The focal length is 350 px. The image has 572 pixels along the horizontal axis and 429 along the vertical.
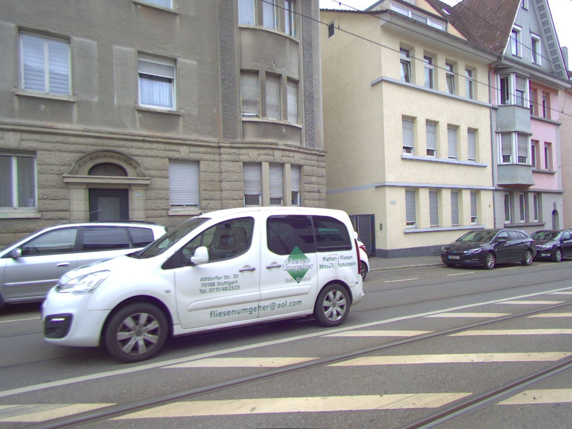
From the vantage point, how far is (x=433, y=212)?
1789 cm

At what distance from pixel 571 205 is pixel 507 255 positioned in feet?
58.3

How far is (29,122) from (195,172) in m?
4.72

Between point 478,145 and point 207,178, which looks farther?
point 478,145

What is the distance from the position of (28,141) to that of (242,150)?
20.3ft

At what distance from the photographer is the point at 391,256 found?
15.7 m

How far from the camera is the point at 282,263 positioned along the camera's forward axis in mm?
4833

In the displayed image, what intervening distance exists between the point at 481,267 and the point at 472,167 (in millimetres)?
8430

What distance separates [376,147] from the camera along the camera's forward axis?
52.8 ft

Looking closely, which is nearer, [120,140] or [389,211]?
[120,140]

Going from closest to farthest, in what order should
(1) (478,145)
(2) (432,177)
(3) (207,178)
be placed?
(3) (207,178) → (2) (432,177) → (1) (478,145)

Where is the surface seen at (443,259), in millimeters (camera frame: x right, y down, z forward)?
(6089, 1676, 13526)

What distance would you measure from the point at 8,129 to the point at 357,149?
13365mm

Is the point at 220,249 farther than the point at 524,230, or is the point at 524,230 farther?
the point at 524,230

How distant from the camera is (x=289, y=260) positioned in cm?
490

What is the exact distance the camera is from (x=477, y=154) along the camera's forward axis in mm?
19650

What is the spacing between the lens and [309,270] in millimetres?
5043

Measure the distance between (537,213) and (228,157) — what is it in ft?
70.5

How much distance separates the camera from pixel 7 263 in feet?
19.8

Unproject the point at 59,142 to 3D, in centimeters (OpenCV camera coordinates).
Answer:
(-641, -195, 1004)

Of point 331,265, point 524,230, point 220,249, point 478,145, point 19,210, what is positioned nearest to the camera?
point 220,249

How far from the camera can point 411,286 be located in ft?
28.3

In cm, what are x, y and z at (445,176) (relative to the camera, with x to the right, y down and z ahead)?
(821, -187, 1806)
